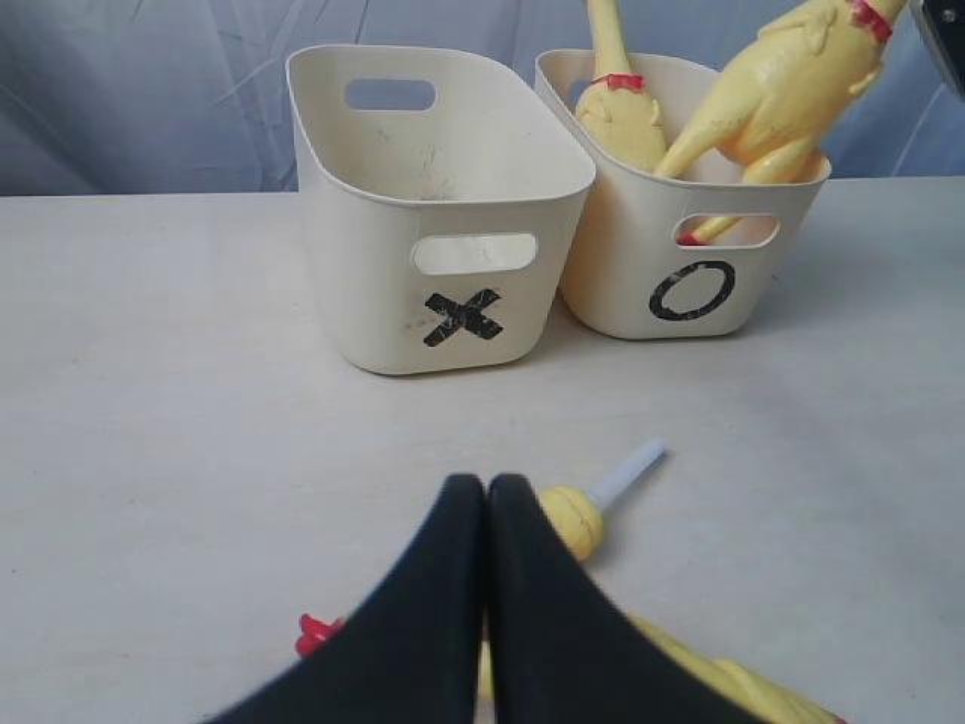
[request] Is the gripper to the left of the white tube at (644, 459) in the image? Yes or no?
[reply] Yes.
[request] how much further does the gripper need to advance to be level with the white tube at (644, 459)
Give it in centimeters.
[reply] 31.2 centimeters.
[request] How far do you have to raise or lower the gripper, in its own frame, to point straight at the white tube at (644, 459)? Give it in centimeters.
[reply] 17.2 centimeters down.
